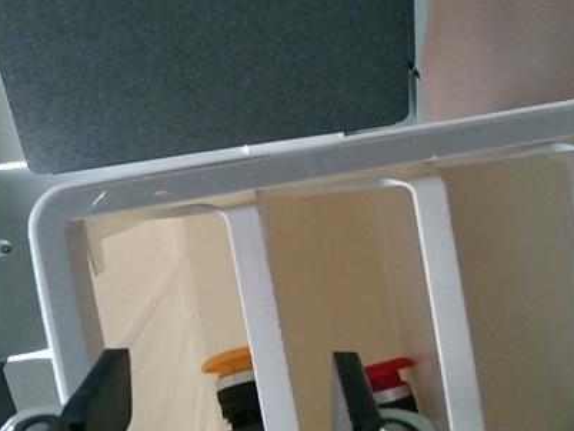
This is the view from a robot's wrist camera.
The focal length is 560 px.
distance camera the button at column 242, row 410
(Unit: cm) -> It's about 28.6 cm away.
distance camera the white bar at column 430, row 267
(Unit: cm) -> It's about 20.2 cm away.
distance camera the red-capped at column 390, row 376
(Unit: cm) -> It's about 27.5 cm away.
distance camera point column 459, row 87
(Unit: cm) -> It's about 53.5 cm away.
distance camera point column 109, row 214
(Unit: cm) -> It's about 18.5 cm away.
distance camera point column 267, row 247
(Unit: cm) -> It's about 19.4 cm away.
